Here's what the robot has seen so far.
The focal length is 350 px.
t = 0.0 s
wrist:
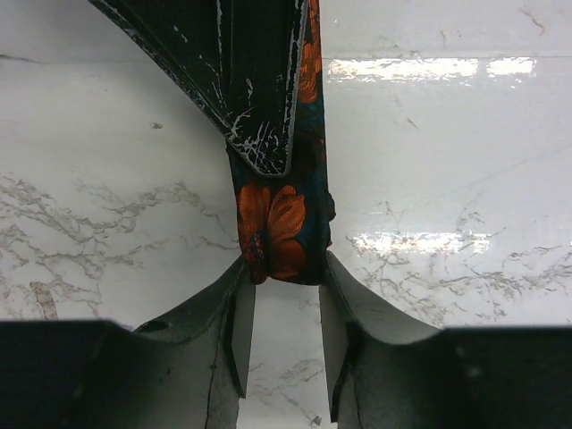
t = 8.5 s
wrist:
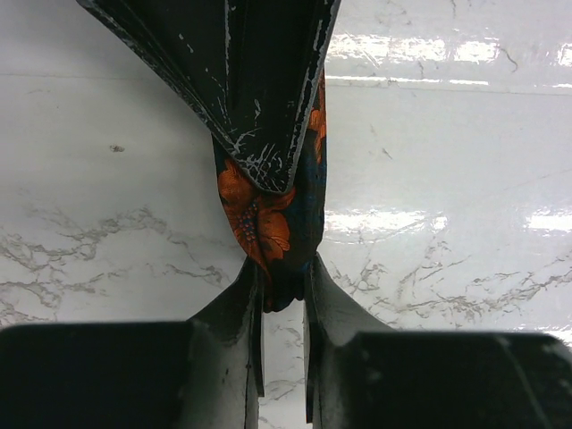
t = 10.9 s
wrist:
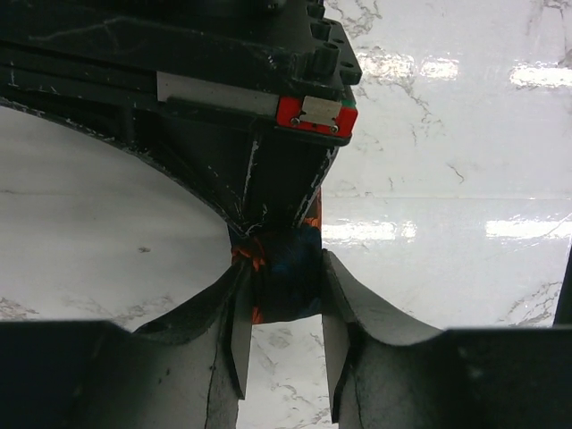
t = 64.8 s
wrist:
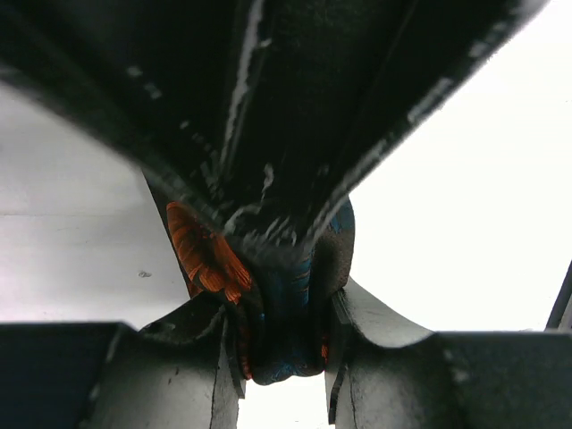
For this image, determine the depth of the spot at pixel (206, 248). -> 10.6 cm.
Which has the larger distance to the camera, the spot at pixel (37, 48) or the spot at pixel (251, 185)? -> The spot at pixel (251, 185).
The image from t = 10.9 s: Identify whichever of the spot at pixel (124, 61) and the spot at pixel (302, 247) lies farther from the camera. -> The spot at pixel (302, 247).
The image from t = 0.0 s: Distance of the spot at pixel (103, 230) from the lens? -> 16.5 cm.
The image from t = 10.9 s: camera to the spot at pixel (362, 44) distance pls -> 16.1 cm.
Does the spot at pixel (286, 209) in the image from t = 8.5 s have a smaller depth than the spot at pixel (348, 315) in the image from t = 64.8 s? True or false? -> False.
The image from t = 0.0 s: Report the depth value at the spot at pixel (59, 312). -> 17.4 cm.
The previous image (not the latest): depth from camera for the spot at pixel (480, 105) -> 17.5 cm.
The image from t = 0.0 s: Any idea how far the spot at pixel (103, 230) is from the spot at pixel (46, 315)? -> 5.6 cm.
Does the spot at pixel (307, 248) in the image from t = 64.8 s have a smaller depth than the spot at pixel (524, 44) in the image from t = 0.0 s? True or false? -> True.
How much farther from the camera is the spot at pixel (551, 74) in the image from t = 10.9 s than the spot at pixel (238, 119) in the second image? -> 7.5 cm.
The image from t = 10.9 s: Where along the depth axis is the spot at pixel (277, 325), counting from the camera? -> 19.0 cm.
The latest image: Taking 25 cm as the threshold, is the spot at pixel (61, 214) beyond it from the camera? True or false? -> False.
